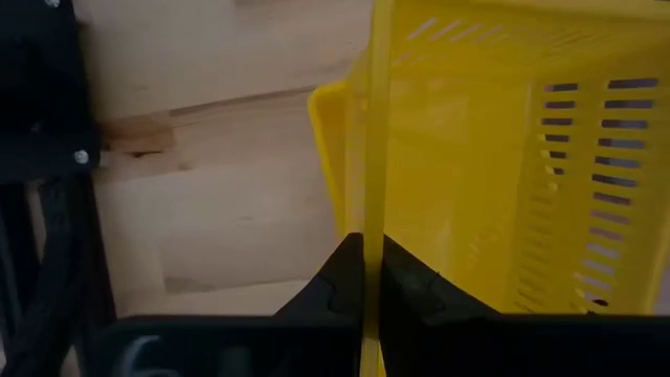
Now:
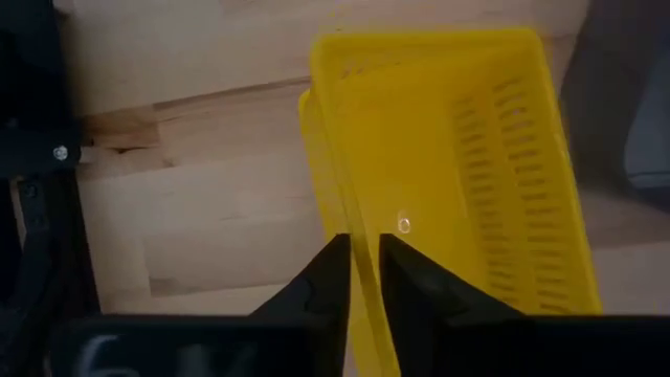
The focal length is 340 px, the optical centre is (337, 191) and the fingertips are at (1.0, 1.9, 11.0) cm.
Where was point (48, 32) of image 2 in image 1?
[69, 41]
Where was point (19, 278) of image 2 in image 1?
[40, 277]
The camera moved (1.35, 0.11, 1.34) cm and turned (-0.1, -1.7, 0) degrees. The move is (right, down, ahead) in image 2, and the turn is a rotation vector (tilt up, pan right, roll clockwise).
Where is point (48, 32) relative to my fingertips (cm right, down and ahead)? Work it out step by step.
Same point in image 1: (69, 41)
Lens distortion: small
Without the rotation = (69, 41) rotated by (0.1, 1.7, 0) degrees = (85, 44)
Parallax in x = 85 − 48 = 37 px
Pixels from centre = 85 − 337 = -252 px
Depth = (focal length × move right − pixels from centre × move ahead) / parallax = (340 × 1.35 − (-252) × 1.34) / 37 = (459 − (-337.68)) / 37 = 796.68 / 37 = 21.5 cm
Right of the camera ≈ -18.5 cm
Down from the camera ≈ -10.1 cm
From the fingertips = (right, down, depth) − fingertips = (-18.5, -10.1, 21.5) − (1.0, 1.9, 11.0) = (-19.5, -12.0, 10.5) cm
Between the fingers? no
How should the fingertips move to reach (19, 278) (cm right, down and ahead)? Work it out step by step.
Same point in image 1: (40, 277)
Lens distortion: small
Without the rotation = (40, 277) rotated by (0.1, 1.7, 0) degrees = (57, 274)
Parallax in x = 57 − 19 = 38 px
Pixels from centre = 57 − 337 = -280 px
Depth = (focal length × move right − pixels from centre × move ahead) / parallax = (340 × 1.35 − (-280) × 1.34) / 38 = (459 − (-375.2)) / 38 = 834.2 / 38 = 22.0 cm
Right of the camera ≈ -20.9 cm
Down from the camera ≈ 5.7 cm
From the fingertips = (right, down, depth) − fingertips = (-20.9, 5.7, 22.0) − (1.0, 1.9, 11.0) = (-21.9, 3.8, 11.0) cm
Between the fingers? no
